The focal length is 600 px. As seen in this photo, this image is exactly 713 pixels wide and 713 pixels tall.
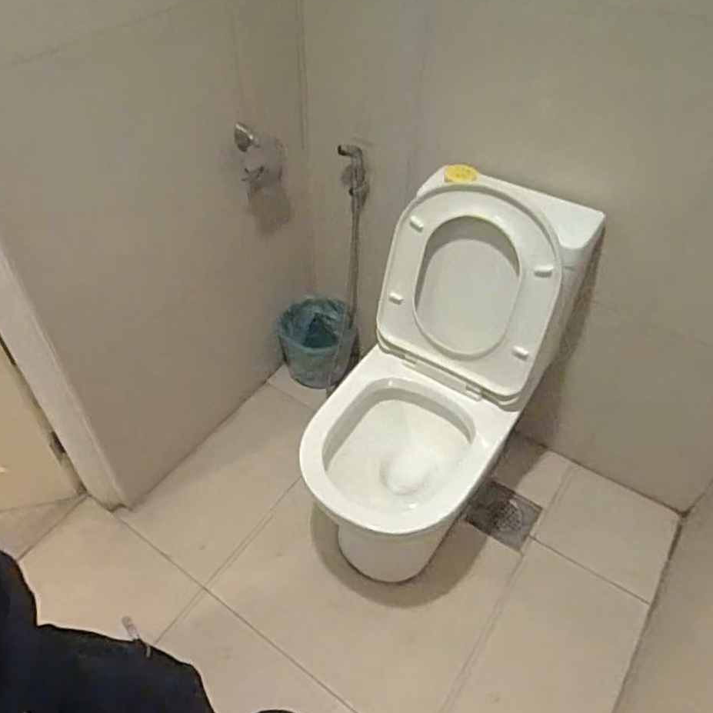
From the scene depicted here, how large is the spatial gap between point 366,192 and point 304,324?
48.1 cm

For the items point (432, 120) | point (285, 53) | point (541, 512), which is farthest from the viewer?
point (541, 512)

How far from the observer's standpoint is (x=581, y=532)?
1646mm

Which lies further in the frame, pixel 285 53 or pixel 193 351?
pixel 193 351

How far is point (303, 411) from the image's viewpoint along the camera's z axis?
1.951m

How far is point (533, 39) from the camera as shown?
1237 mm

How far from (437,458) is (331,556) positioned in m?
0.425

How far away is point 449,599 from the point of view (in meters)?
1.549

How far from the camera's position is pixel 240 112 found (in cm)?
144.9

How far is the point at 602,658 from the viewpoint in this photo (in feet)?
4.672

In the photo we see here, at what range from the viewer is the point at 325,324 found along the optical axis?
191.3 cm

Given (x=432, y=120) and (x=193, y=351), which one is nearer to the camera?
(x=432, y=120)

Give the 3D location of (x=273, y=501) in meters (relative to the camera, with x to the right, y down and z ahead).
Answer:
(-0.244, 0.419, 1.748)

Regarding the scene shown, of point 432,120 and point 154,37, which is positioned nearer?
point 154,37

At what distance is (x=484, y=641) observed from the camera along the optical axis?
1.473 m

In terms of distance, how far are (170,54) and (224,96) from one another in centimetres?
19.8

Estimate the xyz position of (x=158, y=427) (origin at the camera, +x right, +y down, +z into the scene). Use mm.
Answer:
(-576, 204, 1718)

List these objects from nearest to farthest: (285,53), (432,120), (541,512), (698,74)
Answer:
(698,74)
(285,53)
(432,120)
(541,512)

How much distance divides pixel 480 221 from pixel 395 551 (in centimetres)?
90.0

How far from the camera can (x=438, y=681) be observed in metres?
1.399

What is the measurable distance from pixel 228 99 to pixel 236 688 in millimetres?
1363

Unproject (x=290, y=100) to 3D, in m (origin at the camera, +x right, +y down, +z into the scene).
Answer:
(-0.164, -0.630, 1.458)

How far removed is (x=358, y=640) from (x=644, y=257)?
112.7 cm
